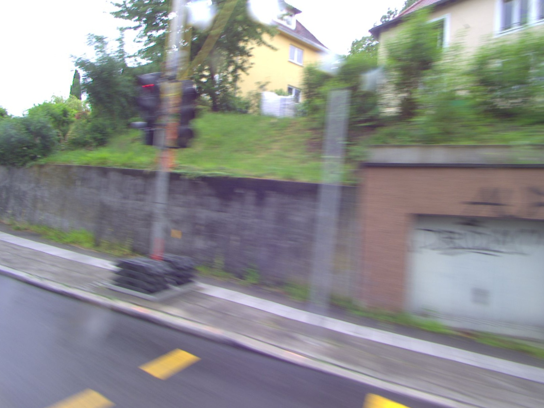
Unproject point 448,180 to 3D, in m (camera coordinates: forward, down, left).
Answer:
(5.17, -0.36, -2.77)

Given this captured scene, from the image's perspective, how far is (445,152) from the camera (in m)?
5.64

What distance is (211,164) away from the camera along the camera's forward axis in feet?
26.1

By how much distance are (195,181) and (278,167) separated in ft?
5.96

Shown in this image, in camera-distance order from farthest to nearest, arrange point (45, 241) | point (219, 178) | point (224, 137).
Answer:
point (224, 137) > point (45, 241) > point (219, 178)

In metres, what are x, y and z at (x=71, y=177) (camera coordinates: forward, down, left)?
(8.96, -0.66, 5.22)

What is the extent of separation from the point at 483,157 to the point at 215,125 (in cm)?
739

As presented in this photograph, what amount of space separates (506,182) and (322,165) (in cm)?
335

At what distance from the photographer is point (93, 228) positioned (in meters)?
8.34

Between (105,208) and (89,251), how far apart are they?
40.2 inches

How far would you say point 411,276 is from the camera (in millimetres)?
5548

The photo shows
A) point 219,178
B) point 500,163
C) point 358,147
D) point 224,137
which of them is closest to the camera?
point 500,163

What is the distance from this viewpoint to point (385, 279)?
5.42 m

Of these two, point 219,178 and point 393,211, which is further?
point 219,178

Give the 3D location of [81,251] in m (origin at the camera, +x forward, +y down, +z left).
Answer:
(7.68, 1.02, 4.28)

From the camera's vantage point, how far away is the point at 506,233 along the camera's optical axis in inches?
203

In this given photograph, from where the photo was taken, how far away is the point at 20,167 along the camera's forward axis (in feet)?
33.5

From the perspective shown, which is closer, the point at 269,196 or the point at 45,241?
the point at 269,196

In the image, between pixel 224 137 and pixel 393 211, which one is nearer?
pixel 393 211

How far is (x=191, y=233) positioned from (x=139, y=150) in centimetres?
373

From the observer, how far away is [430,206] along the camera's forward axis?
5.25 meters

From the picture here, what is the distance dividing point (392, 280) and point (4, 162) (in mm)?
12008

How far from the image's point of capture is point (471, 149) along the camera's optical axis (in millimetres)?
5525
